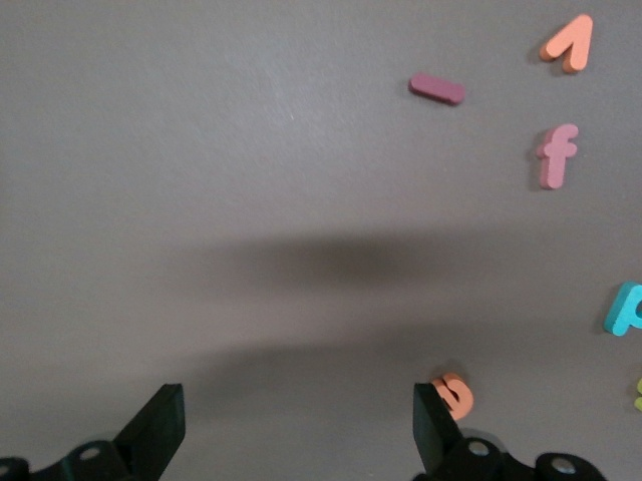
How far into the scene is the spot at <454, 352>, counting from the camera (centimeters)? Just the number.
22.6

What distance is the spot at <303, 119> from the camera at (centimeters)? Just the number.
20.4

How far is the spot at <335, 269> from where the picture was taken (centimeters)? Just the number.
21.7

